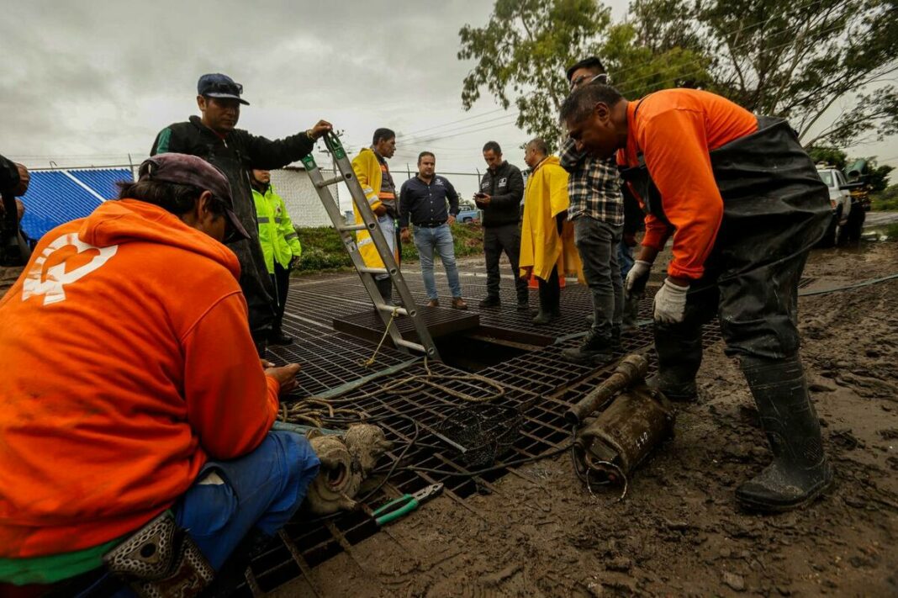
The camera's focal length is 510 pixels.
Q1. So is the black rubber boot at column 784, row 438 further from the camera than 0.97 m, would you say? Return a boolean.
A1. True

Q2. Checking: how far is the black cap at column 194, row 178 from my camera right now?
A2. 1.27 m

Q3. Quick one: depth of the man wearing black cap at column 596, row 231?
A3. 2.50 m

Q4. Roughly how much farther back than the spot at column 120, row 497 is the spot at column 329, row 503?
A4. 0.46 m

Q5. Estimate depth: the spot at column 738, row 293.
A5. 1.48 m

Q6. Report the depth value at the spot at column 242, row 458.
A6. 1.21 m

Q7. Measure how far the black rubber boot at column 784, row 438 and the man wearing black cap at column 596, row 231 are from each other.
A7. 1.31 m

